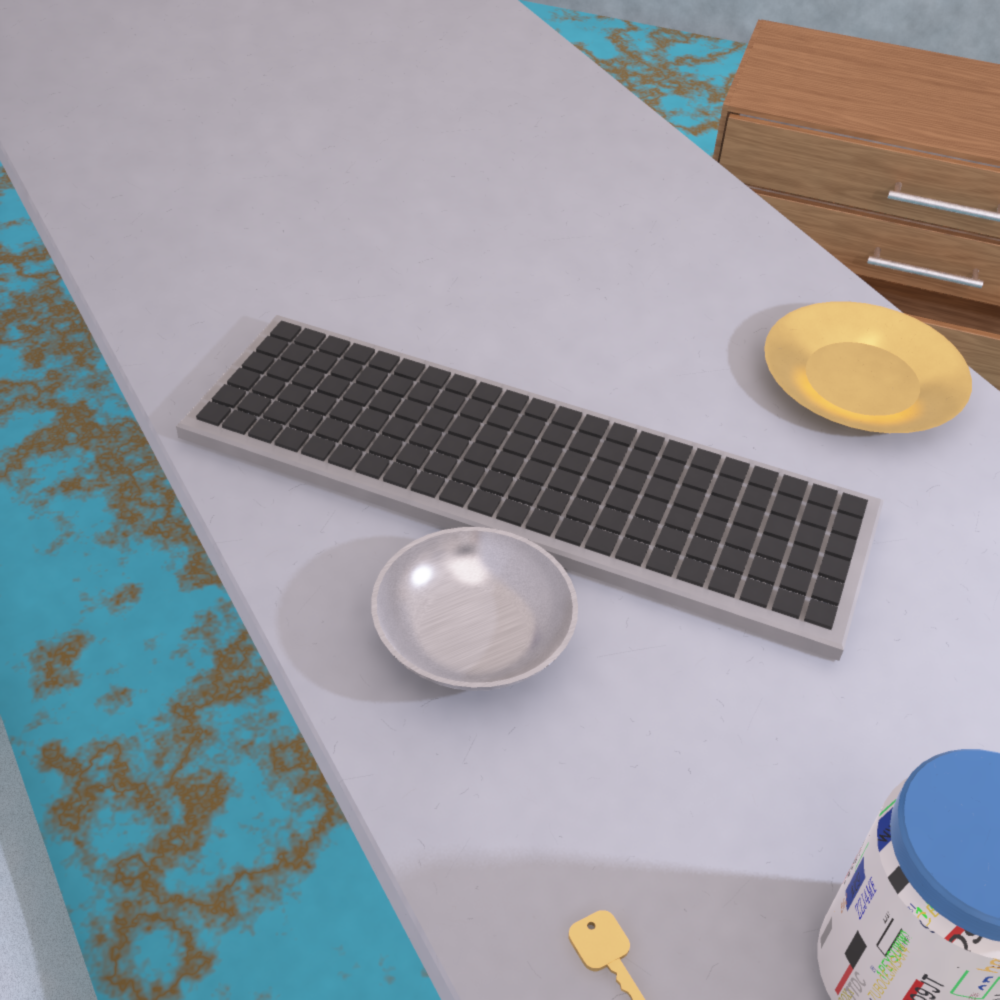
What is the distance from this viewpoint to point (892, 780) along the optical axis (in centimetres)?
65.7

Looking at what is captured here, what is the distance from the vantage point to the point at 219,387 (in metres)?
0.827

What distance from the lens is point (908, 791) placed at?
502 millimetres

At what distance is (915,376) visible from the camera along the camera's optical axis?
88.8cm

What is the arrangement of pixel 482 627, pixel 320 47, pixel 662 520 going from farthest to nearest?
pixel 320 47 > pixel 662 520 > pixel 482 627

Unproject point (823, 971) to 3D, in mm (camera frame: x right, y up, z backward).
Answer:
(148, -216, -572)

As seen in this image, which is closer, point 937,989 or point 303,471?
point 937,989

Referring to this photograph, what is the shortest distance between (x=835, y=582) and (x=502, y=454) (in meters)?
0.218

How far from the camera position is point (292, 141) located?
1.076 meters

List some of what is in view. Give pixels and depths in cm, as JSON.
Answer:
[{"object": "bowl", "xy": [474, 608], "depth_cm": 71.9}, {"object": "plate", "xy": [868, 367], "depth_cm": 89.3}]

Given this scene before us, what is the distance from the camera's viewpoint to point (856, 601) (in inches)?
28.63

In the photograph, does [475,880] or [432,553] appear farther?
[432,553]

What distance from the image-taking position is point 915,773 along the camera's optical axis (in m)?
0.508

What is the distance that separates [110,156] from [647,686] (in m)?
0.666

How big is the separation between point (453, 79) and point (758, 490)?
0.586 metres

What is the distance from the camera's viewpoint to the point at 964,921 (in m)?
0.472

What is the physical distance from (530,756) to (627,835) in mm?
66

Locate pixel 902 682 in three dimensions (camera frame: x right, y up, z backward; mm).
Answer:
(227, -103, -703)
